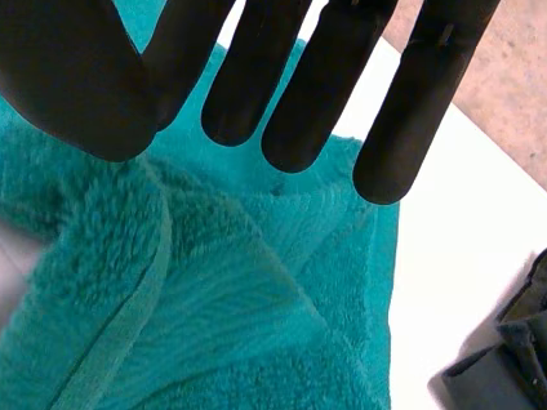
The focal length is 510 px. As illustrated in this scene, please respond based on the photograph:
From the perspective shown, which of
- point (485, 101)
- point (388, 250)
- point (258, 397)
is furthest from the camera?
point (485, 101)

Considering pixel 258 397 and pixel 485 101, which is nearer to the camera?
pixel 258 397

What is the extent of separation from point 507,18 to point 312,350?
0.50m

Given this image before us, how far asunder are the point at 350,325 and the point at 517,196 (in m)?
0.30

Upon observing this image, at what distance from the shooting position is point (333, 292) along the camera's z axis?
0.26 m

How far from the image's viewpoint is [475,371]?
260 millimetres

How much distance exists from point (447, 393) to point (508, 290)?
11.7cm

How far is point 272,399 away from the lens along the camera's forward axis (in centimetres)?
17.8

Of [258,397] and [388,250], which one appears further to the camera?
[388,250]

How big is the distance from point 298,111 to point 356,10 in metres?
0.03

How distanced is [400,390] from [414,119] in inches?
6.82

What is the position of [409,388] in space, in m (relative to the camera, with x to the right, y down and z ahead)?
(0.065, 0.089, 0.255)

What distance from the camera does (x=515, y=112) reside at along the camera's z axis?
1.938 feet

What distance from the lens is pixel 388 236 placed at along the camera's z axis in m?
0.31

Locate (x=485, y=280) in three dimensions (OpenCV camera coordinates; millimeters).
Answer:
(137, 49, 345)

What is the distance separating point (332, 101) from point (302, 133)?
0.01 m

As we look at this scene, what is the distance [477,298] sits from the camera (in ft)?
1.08

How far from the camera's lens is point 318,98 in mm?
128

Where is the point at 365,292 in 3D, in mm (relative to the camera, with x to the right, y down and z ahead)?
(47, 45, 270)

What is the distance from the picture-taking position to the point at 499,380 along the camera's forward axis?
10.20 inches

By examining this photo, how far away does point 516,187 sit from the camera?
1.631ft

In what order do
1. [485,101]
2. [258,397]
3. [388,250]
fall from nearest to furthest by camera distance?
[258,397]
[388,250]
[485,101]
